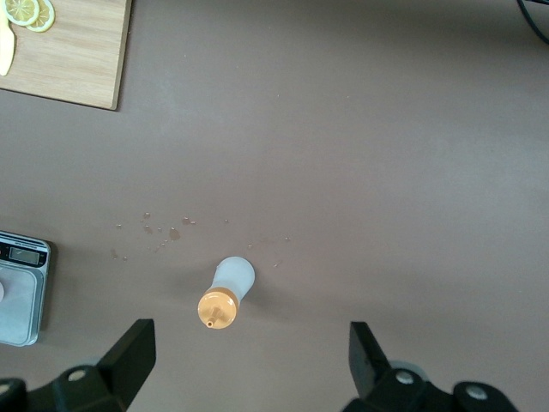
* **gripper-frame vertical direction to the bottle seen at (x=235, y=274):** down
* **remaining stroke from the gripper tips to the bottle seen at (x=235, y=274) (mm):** 368
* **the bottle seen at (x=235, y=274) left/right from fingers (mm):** 53 to the left
